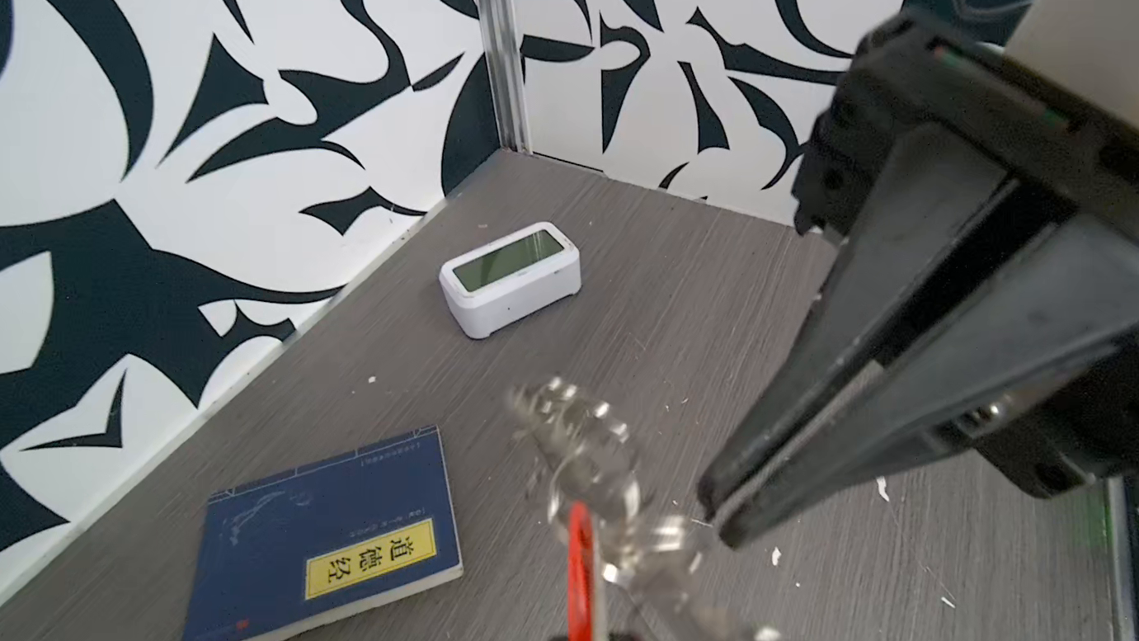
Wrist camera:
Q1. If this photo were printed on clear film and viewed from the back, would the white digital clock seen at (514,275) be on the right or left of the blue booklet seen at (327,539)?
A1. left

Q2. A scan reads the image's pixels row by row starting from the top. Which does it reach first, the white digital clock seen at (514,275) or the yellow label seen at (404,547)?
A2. the white digital clock

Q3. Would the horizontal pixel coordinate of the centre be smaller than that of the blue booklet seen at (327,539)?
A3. no

